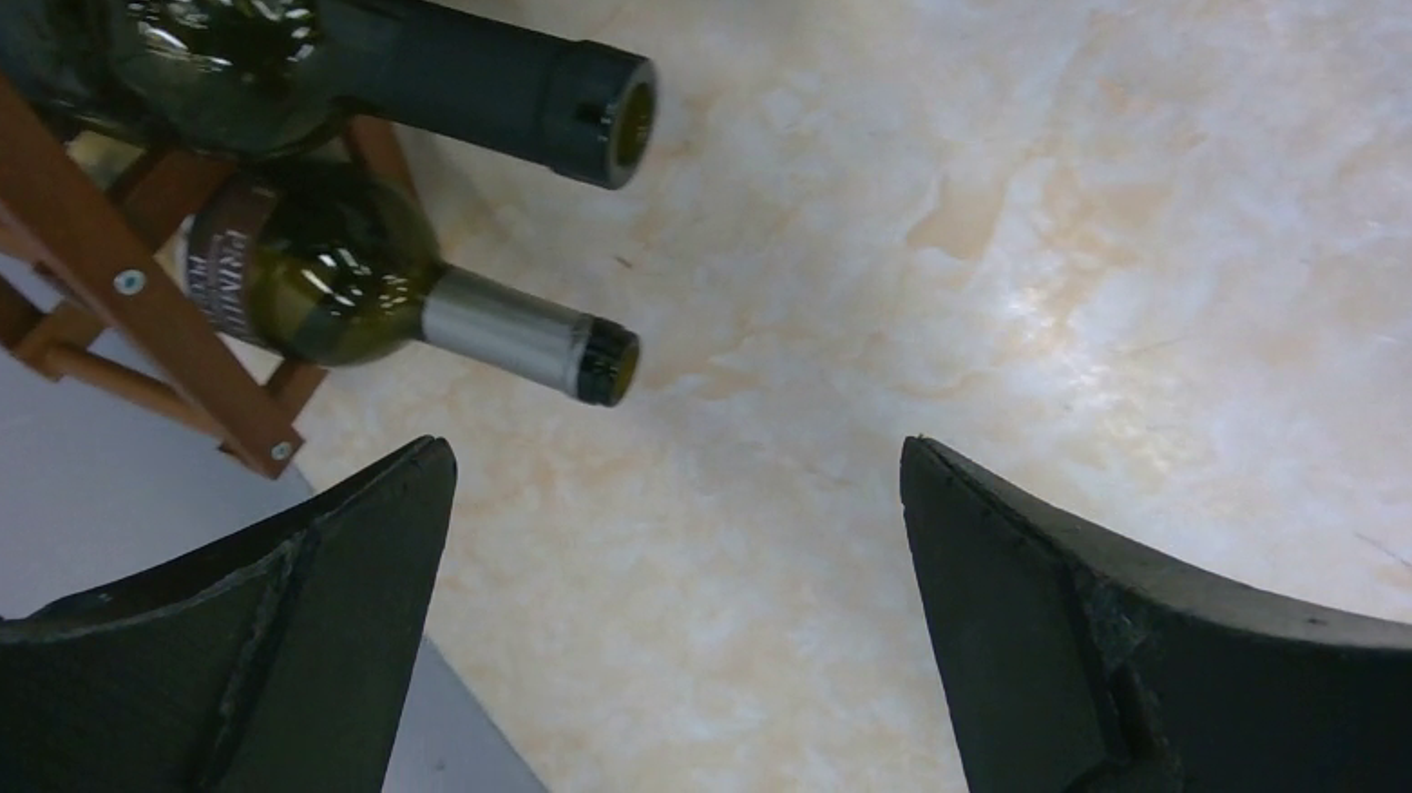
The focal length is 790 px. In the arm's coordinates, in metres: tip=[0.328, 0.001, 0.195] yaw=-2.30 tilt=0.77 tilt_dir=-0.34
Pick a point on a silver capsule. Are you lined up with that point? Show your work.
Silver capsule: pixel (507, 326)
Where the gripper would land if it went straight down: (827, 336)
Offset right in the image: about -0.090 m
Offset up in the image: about 0.011 m
Image right, in the arm's axes = (cos(yaw), sin(yaw)) = (cos(-2.30), sin(-2.30)) = (-0.666, -0.746)
Image up, in the arm's axes = (-sin(yaw), cos(yaw)) = (0.746, -0.666)
Move = offset right * image right + offset up * image up = -0.090 * (-0.666, -0.746) + 0.011 * (0.746, -0.666) = (0.068, 0.060) m
Target = tip + move = (0.328, 0.001) + (0.068, 0.060) = (0.396, 0.061) m
Distance to move = sqrt(0.068^2 + 0.060^2) = 0.091 m
Lined up (within 0.02 m)? 0.091 >= 0.02, so no
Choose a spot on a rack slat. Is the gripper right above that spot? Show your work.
Rack slat: pixel (55, 223)
Where the gripper would land if it went straight down: (827, 336)
Offset right in the image: about -0.160 m
Offset up in the image: about 0.044 m
Image right, in the arm's axes = (cos(yaw), sin(yaw)) = (cos(-2.30), sin(-2.30)) = (-0.666, -0.746)
Image up, in the arm's axes = (-sin(yaw), cos(yaw)) = (0.746, -0.666)
Move = offset right * image right + offset up * image up = -0.160 * (-0.666, -0.746) + 0.044 * (0.746, -0.666) = (0.139, 0.090) m
Target = tip + move = (0.328, 0.001) + (0.139, 0.090) = (0.467, 0.091) m
Distance to move = sqrt(0.139^2 + 0.090^2) = 0.166 m
Lined up (within 0.02 m)? 0.166 >= 0.02, so no
